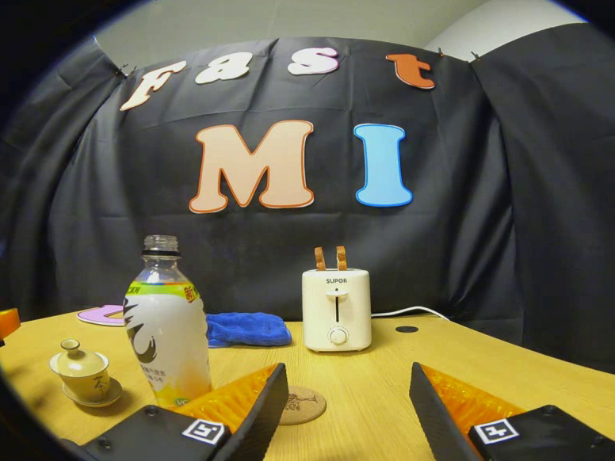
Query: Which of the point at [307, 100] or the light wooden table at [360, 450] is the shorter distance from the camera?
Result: the light wooden table at [360, 450]
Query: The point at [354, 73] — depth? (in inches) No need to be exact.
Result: about 31in
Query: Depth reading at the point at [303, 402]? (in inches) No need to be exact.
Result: about 9in
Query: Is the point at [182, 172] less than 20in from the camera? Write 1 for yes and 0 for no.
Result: 0
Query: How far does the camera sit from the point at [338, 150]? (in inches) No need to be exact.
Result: about 29in
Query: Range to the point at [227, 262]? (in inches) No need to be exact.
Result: about 29in
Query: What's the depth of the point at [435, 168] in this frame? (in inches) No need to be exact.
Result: about 28in
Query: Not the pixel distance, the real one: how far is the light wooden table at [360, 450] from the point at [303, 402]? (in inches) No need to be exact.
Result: about 4in
